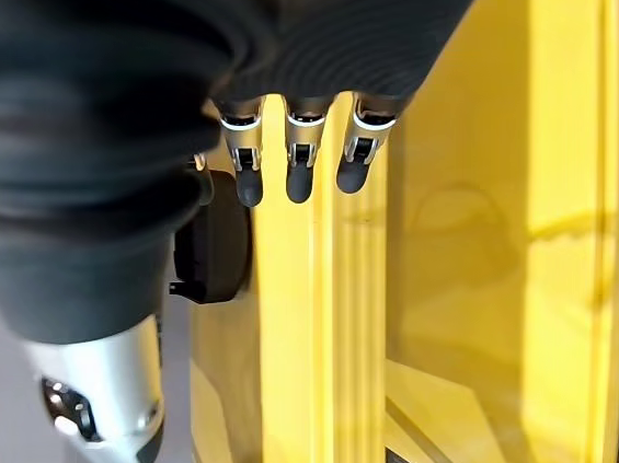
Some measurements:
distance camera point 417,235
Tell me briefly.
From the lens, point 417,235 is about 52.1cm away.
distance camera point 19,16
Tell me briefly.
From the lens, point 19,16 is about 3.9cm away.
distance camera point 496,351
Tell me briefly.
From the lens, point 496,351 is about 43.1cm away.
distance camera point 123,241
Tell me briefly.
From the lens, point 123,241 is about 6.2cm away.
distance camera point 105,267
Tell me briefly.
From the lens, point 105,267 is about 6.5cm away.
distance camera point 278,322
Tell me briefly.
From the lens, point 278,322 is about 22.7cm away.
